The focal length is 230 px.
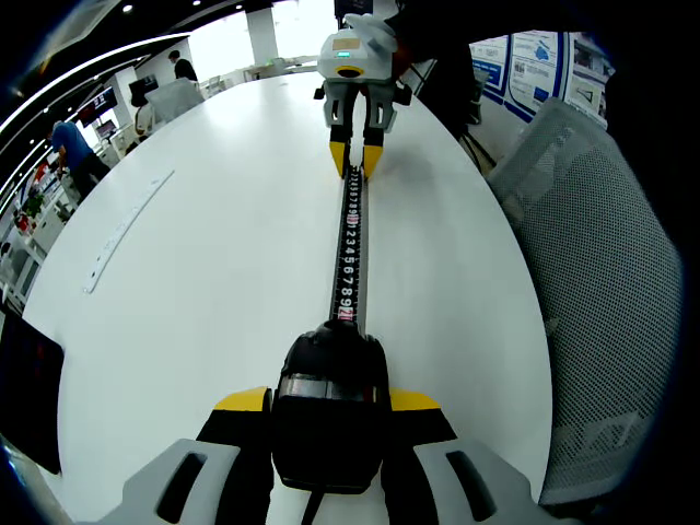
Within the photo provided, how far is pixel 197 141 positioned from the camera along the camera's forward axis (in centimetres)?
44.5

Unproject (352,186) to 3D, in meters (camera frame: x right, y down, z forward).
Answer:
(0.018, -0.112, 0.266)

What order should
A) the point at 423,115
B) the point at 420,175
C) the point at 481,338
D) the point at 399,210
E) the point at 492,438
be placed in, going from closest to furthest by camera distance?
the point at 492,438
the point at 481,338
the point at 399,210
the point at 420,175
the point at 423,115

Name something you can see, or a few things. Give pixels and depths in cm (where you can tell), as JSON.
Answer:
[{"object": "blade", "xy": [350, 246], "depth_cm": 21.8}, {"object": "case", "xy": [329, 399]}, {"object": "grey mesh chair", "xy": [613, 317]}]

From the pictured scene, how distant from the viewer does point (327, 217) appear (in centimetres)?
24.5

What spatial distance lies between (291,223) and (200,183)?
0.700 ft

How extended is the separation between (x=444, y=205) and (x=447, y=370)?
0.197 m

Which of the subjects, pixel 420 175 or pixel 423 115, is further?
pixel 423 115

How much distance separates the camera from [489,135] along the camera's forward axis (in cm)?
173.4

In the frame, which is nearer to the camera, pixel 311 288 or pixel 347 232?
pixel 311 288

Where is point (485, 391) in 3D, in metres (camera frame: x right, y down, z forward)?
(0.116, 0.088, 0.140)

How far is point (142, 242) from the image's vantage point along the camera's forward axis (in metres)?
0.247

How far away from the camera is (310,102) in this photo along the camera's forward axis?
0.544 meters

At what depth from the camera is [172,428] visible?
12.6cm

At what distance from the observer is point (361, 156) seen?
31.9 cm

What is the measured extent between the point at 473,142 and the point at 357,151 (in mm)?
2692

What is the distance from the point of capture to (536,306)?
17.5 cm

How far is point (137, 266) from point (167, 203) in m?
0.127
